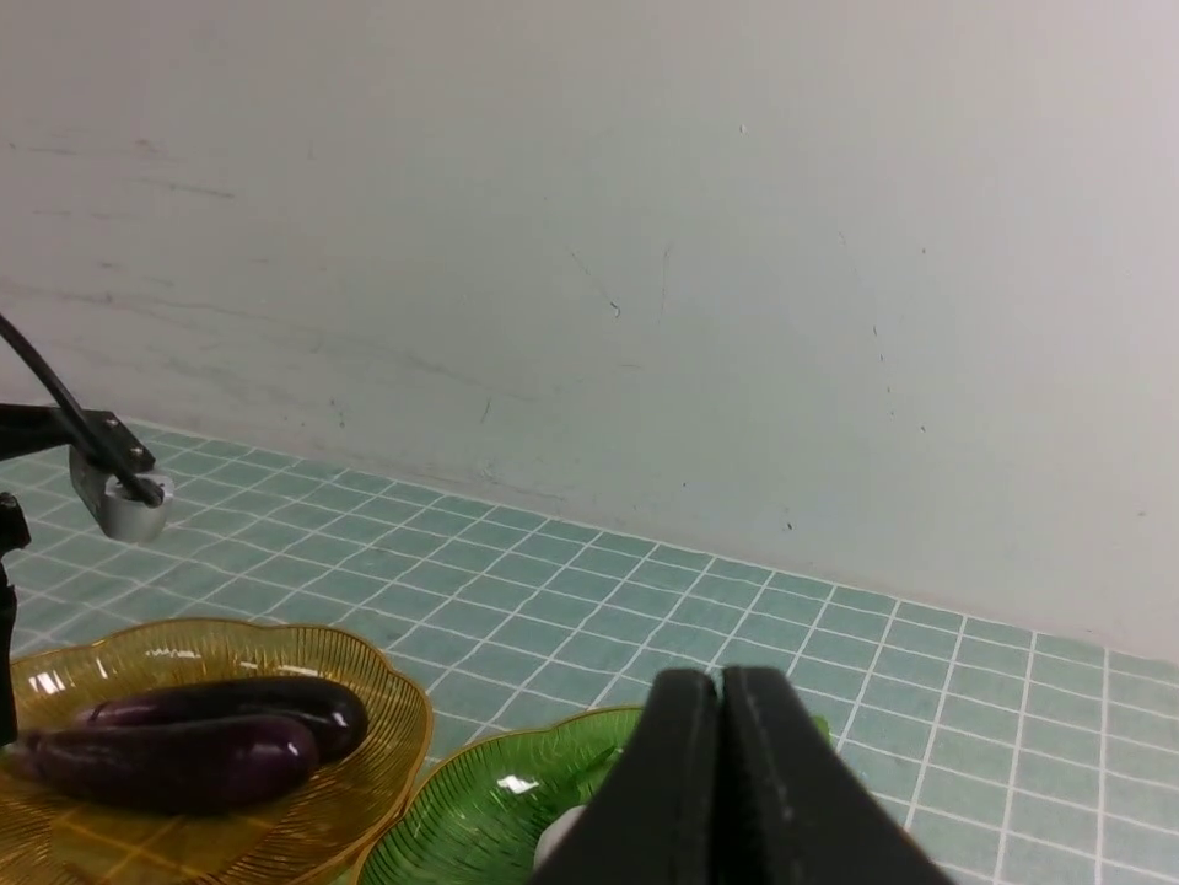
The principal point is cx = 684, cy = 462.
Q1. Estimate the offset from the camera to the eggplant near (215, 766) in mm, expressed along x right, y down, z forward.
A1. [-224, 145, 534]

